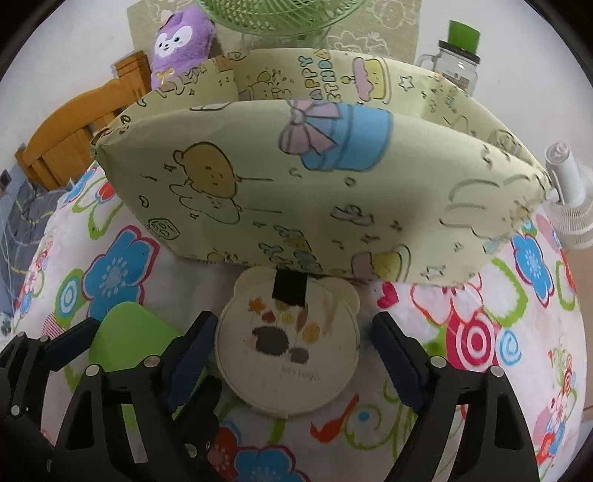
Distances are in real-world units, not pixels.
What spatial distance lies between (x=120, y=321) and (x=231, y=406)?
0.09m

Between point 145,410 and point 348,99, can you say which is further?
point 348,99

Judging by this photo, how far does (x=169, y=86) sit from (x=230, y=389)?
0.17 metres

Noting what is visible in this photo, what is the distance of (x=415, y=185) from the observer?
61 mm

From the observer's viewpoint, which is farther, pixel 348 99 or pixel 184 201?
pixel 348 99

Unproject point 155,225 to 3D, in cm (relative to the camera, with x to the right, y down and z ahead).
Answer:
(-7.3, -1.5, 10.4)

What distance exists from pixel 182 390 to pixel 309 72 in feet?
0.73

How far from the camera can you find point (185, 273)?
0.14 meters

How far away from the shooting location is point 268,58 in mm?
137

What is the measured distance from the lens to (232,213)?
3.41 inches

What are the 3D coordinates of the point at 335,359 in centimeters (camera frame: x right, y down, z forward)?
(2.0, 5.1, 10.1)

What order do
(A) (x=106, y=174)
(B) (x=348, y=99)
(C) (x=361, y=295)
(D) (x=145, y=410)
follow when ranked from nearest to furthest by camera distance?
(D) (x=145, y=410), (A) (x=106, y=174), (C) (x=361, y=295), (B) (x=348, y=99)

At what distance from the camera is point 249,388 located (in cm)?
9.5

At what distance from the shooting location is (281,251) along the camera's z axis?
109mm

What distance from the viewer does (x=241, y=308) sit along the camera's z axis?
0.12 meters

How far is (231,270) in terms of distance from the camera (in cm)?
13.7

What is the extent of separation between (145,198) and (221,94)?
12.4cm
